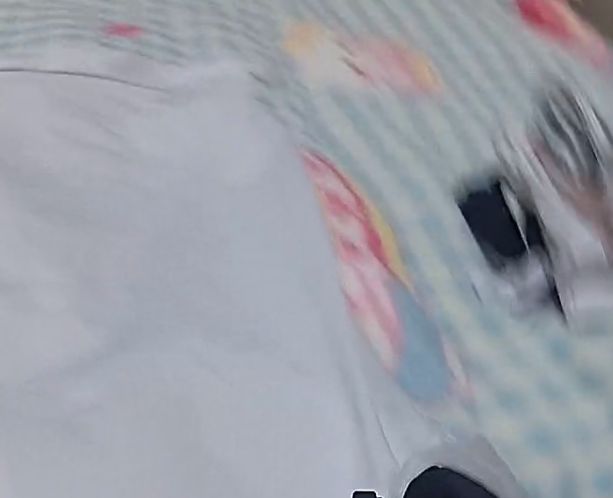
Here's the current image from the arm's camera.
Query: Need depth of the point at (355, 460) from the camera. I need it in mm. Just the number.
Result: 192
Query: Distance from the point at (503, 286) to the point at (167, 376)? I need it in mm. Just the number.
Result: 222
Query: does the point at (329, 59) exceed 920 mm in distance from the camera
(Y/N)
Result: N
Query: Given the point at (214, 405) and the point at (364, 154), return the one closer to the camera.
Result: point at (214, 405)
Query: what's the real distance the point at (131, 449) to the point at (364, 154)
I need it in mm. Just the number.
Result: 293
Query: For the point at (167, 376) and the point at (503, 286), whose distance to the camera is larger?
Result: point at (503, 286)
